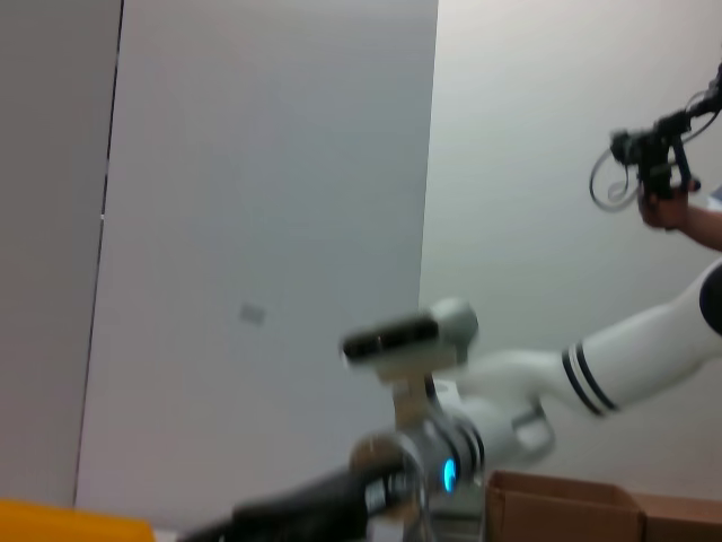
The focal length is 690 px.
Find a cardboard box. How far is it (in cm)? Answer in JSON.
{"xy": [530, 508], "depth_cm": 238.5}
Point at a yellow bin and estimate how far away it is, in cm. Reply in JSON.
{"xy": [24, 522], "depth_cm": 47.3}
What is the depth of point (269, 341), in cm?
83.3
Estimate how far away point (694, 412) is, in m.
2.567
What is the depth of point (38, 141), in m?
0.713
